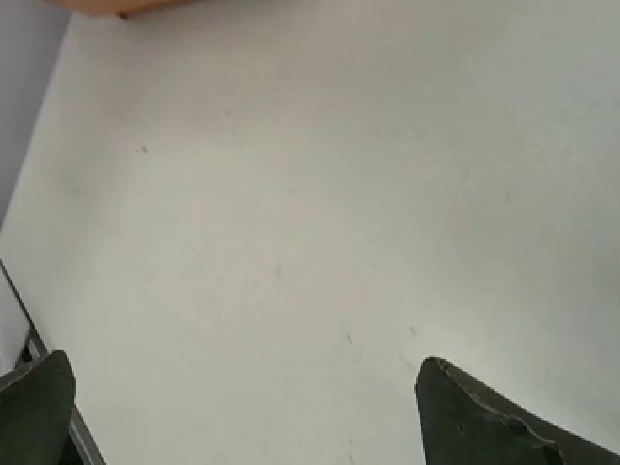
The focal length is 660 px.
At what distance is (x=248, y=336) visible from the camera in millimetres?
375

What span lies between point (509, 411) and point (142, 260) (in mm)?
407

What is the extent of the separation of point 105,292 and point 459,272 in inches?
12.88

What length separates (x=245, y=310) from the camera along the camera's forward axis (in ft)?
1.254

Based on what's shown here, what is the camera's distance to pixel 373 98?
0.342m

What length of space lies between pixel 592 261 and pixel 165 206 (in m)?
0.309

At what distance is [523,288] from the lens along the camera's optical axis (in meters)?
0.260

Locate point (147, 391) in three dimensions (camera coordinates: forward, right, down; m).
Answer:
(0.442, -0.112, 0.110)

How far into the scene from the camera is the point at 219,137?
43.7 cm

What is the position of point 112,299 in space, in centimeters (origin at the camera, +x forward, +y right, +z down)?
(50.5, -15.5, 5.2)

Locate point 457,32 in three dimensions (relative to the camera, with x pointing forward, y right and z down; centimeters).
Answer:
(31.2, 6.6, -8.9)

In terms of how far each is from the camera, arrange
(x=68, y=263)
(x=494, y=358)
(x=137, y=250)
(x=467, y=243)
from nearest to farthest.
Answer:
1. (x=494, y=358)
2. (x=467, y=243)
3. (x=137, y=250)
4. (x=68, y=263)

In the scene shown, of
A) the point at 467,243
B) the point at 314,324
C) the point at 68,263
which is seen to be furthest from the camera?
the point at 68,263

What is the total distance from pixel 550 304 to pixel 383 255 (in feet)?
0.284

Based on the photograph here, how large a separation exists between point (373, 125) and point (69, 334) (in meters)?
0.348

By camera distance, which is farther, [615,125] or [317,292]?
[317,292]

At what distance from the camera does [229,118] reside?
0.433 metres

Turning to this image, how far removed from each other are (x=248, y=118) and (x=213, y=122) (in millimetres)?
41

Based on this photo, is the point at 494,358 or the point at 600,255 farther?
the point at 494,358

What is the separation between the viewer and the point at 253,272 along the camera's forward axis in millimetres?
384

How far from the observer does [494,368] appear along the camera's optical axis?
0.857 feet

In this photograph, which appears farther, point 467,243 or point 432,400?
point 467,243

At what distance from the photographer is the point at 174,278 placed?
0.445 m
